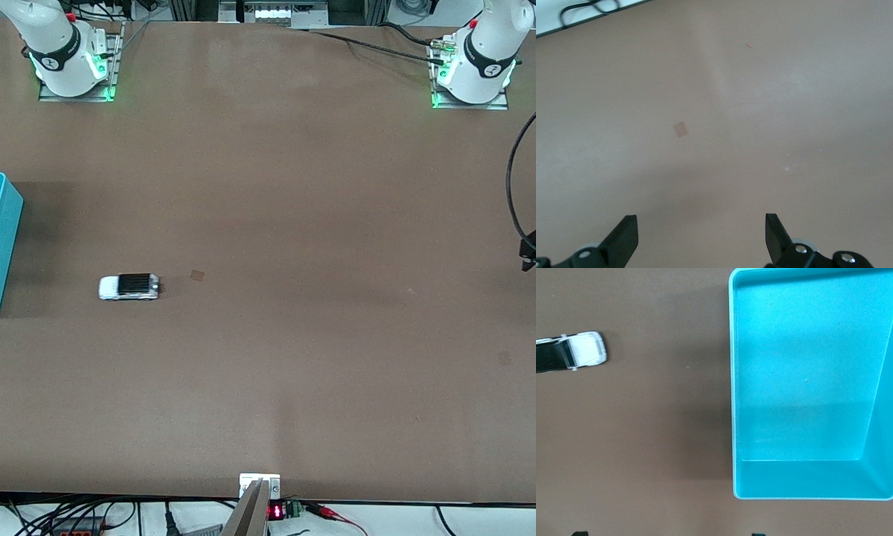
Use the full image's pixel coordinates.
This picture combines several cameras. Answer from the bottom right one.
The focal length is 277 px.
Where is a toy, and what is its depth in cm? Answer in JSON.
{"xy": [564, 351], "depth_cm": 43.5}
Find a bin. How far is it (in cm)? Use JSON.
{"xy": [804, 482], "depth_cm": 45.4}
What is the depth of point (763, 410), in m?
0.472
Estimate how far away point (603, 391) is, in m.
0.495
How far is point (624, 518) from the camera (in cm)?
63.2
